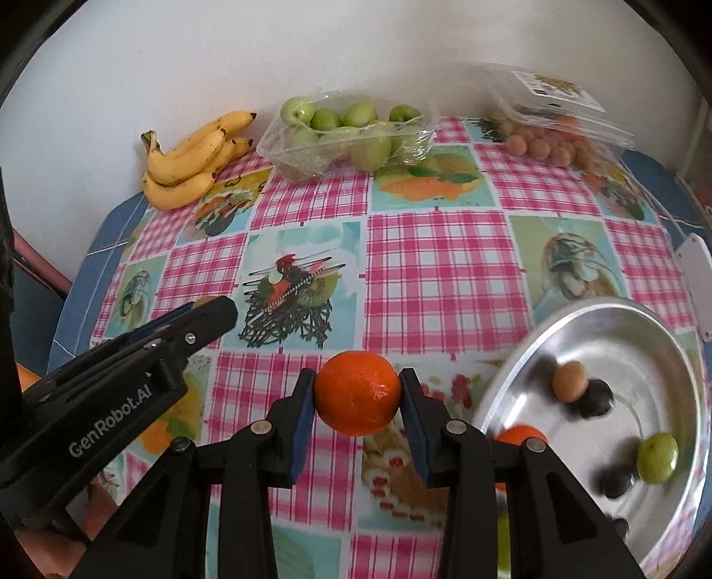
Which one is more in the foreground, the surface at (x=267, y=222) or the surface at (x=313, y=436)?
Answer: The surface at (x=313, y=436).
Between the surface at (x=276, y=94) and the surface at (x=313, y=436), what's the distance? Report lengths in centimetres. No need to be exact. Spell it out.
Answer: Forty-one centimetres.
From this vantage point, how far off is the surface at (x=276, y=94)? Report lengths in centimetres. No need to be exact. Spell it out.
Answer: Twenty-nine centimetres.
Report the point-to-point distance between the surface at (x=188, y=148) and the surface at (x=267, y=222). Report lengths in centimetres. No need to be exact. Spell it out.
Answer: Twenty-two centimetres.
how far away is the surface at (x=379, y=225) from the camera in this shot
Report lengths in centimetres. No need to be exact. Spell it out.
Answer: Twenty-three centimetres.
What is the depth value of the surface at (x=407, y=395)? Report lengths in centimetres. No need to be exact. Spell it out.
Answer: Ten centimetres.
How far are the surface at (x=407, y=395) and the surface at (x=379, y=225) from each other? Report lengths in centimetres. No need to be exact. Spell it out.
Answer: Seventeen centimetres.
